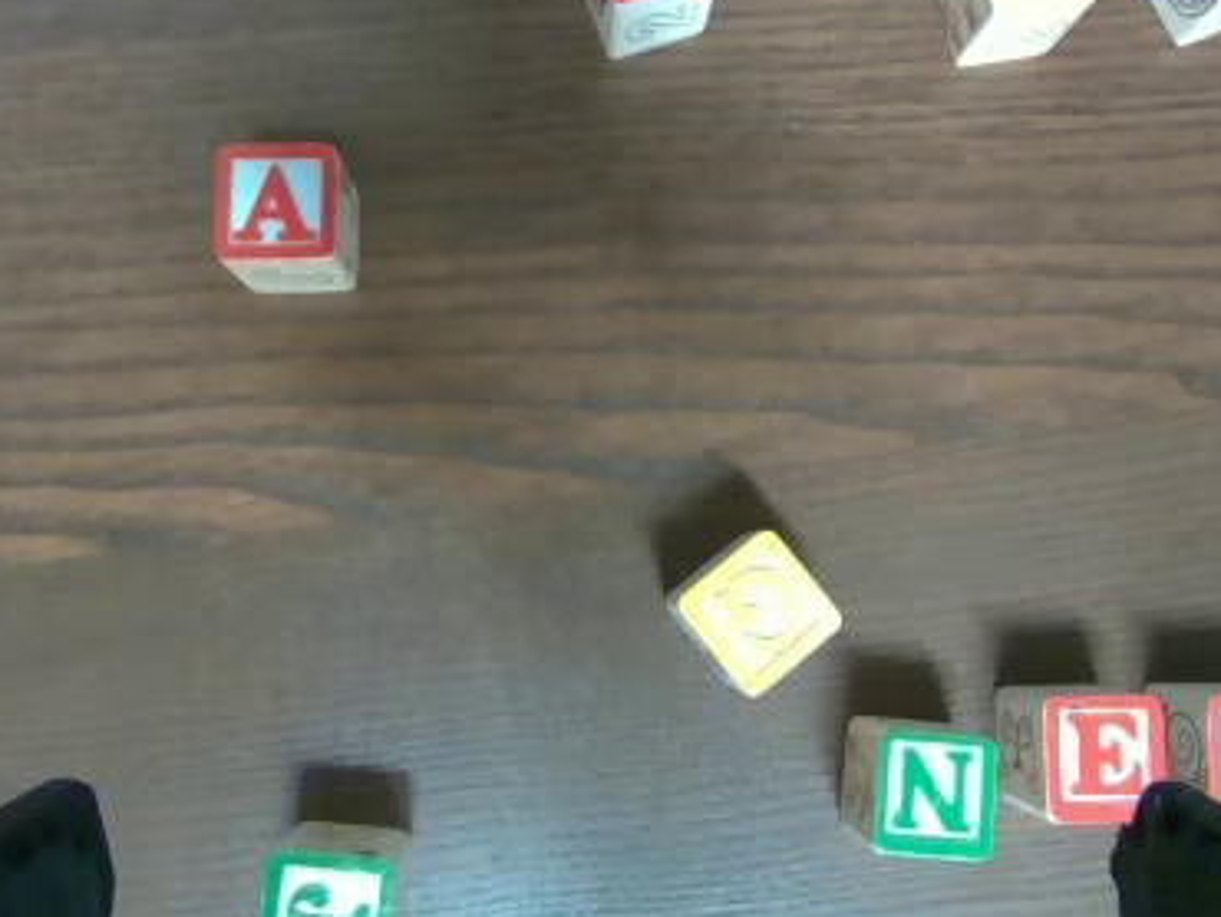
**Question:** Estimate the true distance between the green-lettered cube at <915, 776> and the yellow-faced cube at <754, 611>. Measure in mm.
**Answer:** I'd say 56mm.

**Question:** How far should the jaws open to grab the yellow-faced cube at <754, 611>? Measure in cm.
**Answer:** That'd be about 3.1cm.

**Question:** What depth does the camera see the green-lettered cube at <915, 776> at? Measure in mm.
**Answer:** Approximately 258mm.

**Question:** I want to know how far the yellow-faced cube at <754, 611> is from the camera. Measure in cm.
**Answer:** About 26.0cm.

